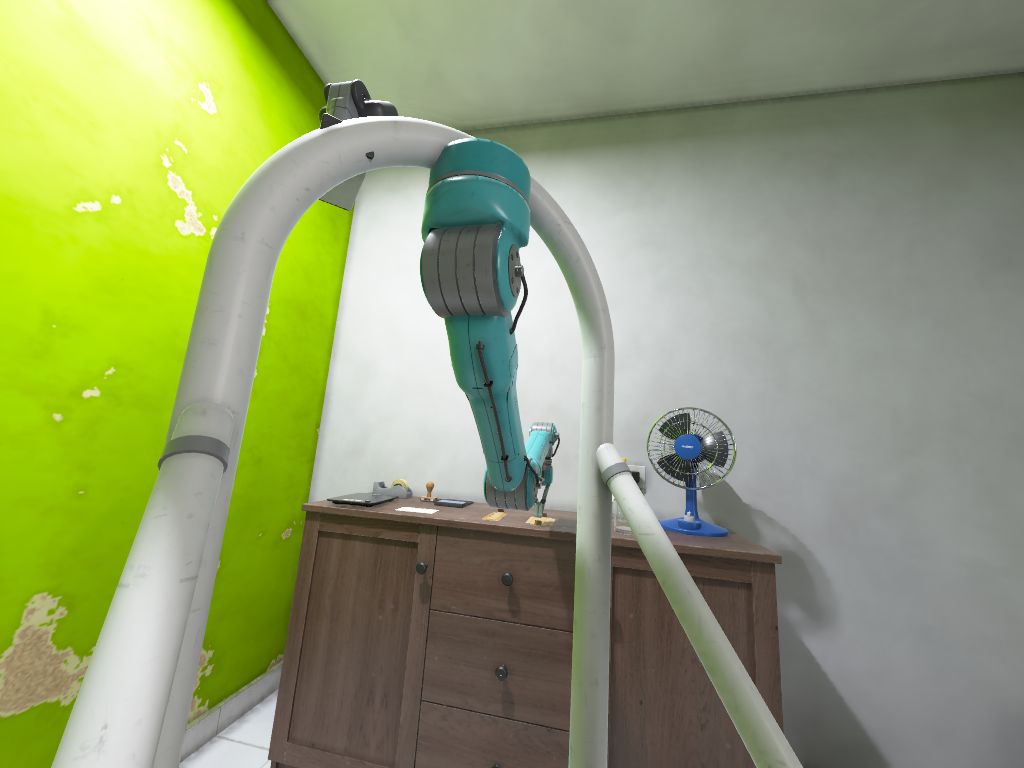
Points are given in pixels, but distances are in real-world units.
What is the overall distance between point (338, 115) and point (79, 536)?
3.894 ft

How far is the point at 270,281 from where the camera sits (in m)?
0.392

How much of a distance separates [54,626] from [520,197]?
1.422 meters

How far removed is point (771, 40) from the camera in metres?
1.424

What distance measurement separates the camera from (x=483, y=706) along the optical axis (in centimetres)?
103.3

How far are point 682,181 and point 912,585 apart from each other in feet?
5.576

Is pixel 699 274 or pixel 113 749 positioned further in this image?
pixel 699 274

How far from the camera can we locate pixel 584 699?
55.3 centimetres

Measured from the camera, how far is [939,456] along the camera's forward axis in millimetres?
1293

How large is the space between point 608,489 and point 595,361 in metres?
0.211

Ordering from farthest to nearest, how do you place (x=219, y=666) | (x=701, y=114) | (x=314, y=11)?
(x=701, y=114), (x=314, y=11), (x=219, y=666)

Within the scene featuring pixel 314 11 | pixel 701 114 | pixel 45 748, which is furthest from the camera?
pixel 701 114

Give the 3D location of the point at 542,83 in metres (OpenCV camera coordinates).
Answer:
(0.133, -1.312, 1.650)

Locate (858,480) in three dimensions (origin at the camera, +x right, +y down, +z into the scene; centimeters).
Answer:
(121.4, 33.8, 132.4)

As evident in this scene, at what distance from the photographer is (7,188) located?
31.52 inches

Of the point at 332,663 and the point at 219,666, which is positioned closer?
the point at 332,663

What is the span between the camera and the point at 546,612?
3.437 ft

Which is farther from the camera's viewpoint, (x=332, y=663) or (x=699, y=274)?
(x=699, y=274)

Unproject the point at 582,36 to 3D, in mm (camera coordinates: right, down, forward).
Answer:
(271, -1337, 1454)

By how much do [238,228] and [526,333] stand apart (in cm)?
133.3

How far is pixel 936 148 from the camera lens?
58.29 inches

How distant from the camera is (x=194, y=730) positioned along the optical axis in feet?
3.959

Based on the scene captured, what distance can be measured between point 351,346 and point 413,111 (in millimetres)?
1178
